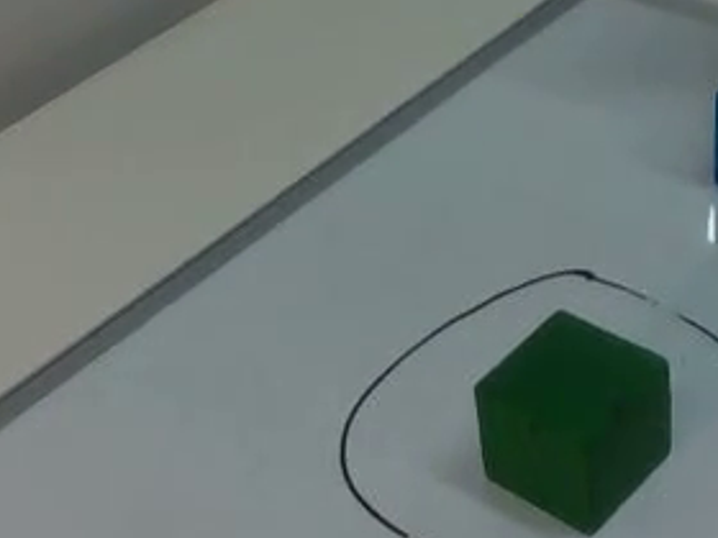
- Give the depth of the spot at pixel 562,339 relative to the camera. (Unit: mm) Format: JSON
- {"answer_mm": 549}
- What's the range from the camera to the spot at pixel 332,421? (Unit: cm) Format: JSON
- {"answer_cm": 61.2}
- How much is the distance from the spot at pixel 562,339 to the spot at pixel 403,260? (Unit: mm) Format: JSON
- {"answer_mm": 147}
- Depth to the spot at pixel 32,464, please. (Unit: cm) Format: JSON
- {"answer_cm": 62.2}
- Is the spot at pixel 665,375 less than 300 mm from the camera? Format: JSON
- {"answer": false}
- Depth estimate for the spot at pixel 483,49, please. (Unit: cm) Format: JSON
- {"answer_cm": 80.5}
